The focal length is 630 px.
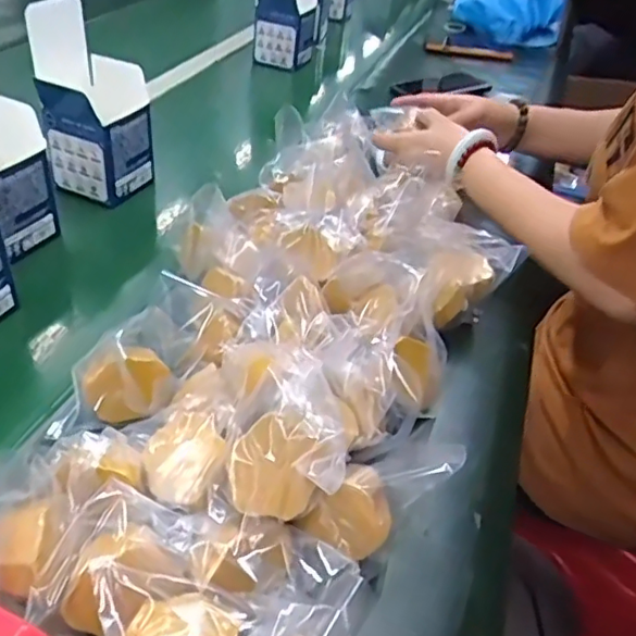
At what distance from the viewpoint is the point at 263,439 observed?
12.90 inches

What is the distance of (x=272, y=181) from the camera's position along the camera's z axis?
0.642 m

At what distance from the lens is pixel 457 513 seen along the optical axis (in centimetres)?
40.9

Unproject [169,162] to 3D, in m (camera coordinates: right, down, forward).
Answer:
(-0.303, -0.315, 1.270)

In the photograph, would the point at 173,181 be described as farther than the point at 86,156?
Yes

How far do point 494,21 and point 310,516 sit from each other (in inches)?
41.96

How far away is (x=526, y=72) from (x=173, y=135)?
638 millimetres

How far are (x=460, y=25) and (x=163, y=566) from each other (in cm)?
119.7

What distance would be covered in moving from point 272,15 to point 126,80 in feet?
1.302

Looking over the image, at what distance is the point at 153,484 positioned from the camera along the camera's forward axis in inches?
14.26

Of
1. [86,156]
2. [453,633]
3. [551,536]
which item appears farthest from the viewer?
[551,536]

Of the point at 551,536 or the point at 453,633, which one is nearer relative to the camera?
the point at 453,633

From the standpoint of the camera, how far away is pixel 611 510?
0.616 meters

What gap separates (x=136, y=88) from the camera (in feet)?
2.099

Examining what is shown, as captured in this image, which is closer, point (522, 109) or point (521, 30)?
point (522, 109)

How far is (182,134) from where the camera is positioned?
1.212 m

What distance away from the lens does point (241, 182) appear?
126.4 centimetres

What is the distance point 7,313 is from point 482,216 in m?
0.461

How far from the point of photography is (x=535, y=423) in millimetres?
688

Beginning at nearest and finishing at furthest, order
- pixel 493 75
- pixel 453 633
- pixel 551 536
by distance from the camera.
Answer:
pixel 453 633 < pixel 551 536 < pixel 493 75

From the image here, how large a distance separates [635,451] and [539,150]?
14.75 inches

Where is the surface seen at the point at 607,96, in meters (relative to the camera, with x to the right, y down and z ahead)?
(0.649, -0.499, 1.473)

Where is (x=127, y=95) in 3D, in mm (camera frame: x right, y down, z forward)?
(-197, -230, 646)
